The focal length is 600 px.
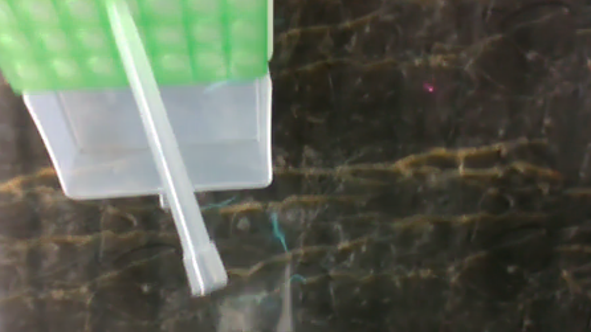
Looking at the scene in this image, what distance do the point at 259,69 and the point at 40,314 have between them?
9.94 inches

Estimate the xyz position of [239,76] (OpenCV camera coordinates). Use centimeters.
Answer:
(-2.7, -4.3, 28.4)

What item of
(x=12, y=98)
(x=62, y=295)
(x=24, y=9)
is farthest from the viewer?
(x=62, y=295)

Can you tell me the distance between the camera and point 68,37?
24.9 centimetres

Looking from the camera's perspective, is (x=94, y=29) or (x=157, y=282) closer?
(x=94, y=29)

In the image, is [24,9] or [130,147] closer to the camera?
[24,9]

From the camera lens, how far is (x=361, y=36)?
0.378 m

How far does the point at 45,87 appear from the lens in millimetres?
275

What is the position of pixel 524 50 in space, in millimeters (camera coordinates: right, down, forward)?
(144, -73, 392)

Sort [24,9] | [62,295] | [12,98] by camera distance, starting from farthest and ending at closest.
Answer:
[62,295]
[12,98]
[24,9]

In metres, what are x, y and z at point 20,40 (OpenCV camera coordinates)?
(-0.116, -0.053, 0.247)

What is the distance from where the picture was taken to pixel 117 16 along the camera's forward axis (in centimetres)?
23.6

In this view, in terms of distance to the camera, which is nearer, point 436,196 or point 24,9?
point 24,9

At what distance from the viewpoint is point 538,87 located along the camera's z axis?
1.310 ft

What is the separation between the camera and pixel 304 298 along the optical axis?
42.3 cm

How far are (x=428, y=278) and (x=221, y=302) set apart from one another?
147 mm

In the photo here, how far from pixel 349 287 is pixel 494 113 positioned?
0.502 ft

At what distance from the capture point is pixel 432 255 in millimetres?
424

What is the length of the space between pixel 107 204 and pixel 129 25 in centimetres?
18.4

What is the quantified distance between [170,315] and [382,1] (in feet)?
0.833

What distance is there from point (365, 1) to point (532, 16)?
0.105 meters

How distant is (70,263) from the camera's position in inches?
15.71

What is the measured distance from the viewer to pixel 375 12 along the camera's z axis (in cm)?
37.6
